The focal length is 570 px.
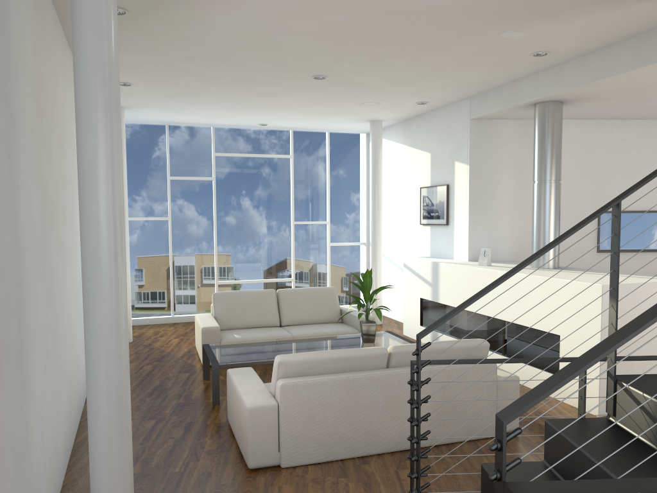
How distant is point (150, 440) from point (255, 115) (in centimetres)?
396

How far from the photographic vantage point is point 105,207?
6.34ft

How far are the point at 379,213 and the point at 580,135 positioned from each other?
230cm

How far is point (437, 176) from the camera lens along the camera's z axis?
19.7 ft

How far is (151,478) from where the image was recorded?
2800 millimetres

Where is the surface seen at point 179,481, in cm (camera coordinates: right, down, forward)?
(-73, 107, 277)

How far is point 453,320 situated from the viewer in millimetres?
5245

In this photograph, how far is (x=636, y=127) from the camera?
18.0 ft

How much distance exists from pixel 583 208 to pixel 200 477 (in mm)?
4428

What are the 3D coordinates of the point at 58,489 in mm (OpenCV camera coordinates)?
(-1236, 1042, 2600)

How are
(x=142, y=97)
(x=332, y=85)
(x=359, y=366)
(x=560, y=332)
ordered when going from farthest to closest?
(x=142, y=97) > (x=332, y=85) > (x=560, y=332) > (x=359, y=366)

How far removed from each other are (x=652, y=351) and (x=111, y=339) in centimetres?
339

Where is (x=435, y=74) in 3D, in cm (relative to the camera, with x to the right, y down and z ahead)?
(86, -149, 453)

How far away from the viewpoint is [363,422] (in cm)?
302

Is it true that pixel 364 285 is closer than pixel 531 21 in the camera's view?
No

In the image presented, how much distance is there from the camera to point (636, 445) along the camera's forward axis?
192cm

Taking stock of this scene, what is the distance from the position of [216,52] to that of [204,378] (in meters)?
2.44

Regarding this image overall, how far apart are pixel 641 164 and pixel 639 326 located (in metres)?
5.04

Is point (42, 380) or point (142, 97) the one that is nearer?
point (42, 380)

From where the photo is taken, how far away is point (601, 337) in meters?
3.58

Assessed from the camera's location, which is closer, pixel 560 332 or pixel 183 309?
pixel 560 332

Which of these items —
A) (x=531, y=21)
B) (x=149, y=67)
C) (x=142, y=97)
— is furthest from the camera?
(x=142, y=97)

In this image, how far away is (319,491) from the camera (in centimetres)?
266
